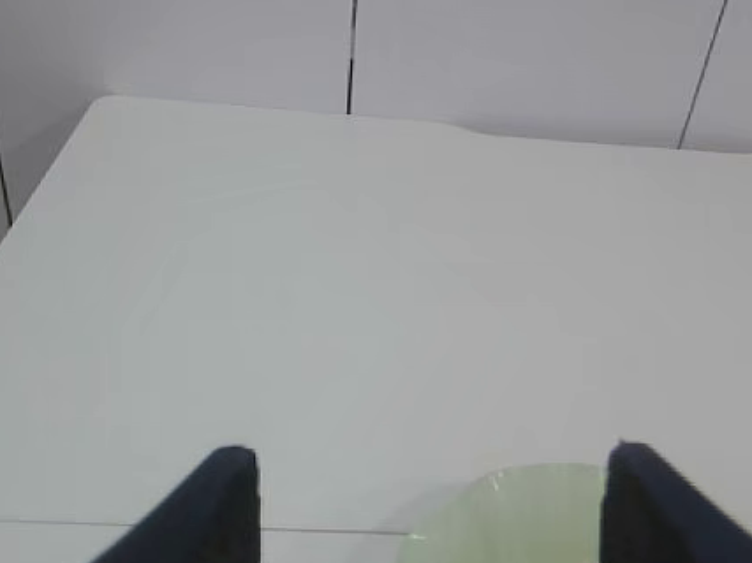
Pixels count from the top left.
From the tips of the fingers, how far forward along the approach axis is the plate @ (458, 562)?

Around 280 mm

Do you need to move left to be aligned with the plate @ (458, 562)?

No

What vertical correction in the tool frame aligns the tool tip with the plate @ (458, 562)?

237 mm down

